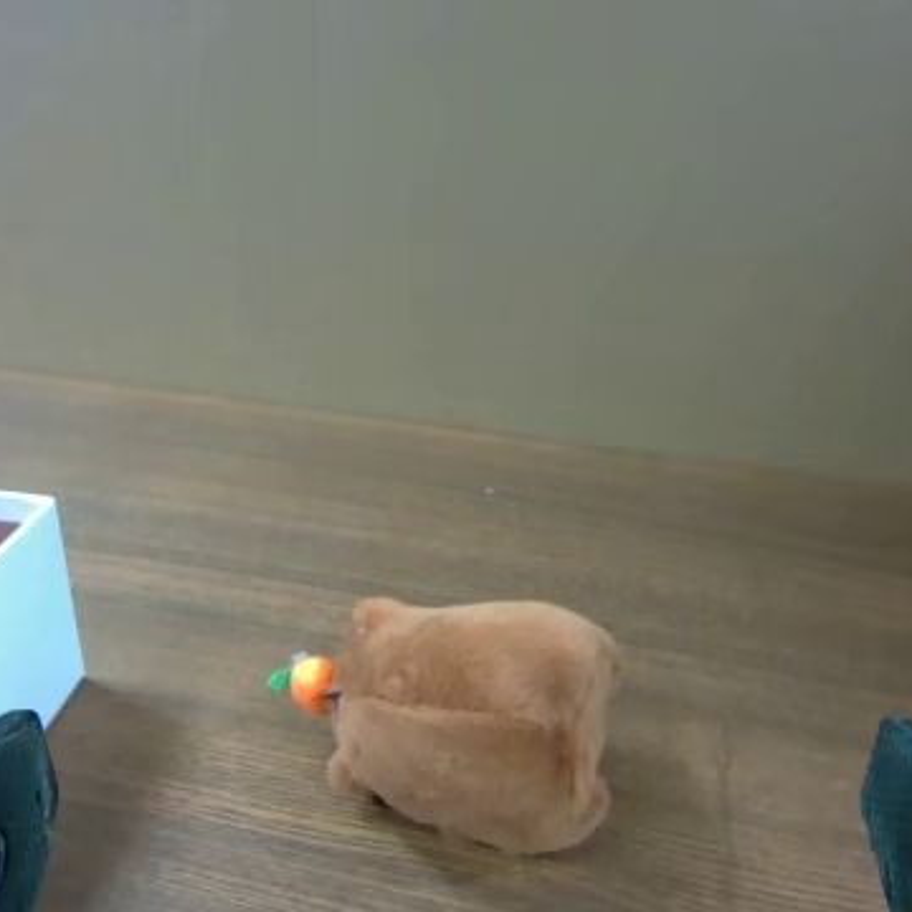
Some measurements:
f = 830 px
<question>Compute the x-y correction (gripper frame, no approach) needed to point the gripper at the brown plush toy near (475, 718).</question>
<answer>2 millimeters to the right, 110 millimeters down</answer>
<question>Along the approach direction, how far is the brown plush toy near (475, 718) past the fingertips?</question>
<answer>127 millimeters</answer>
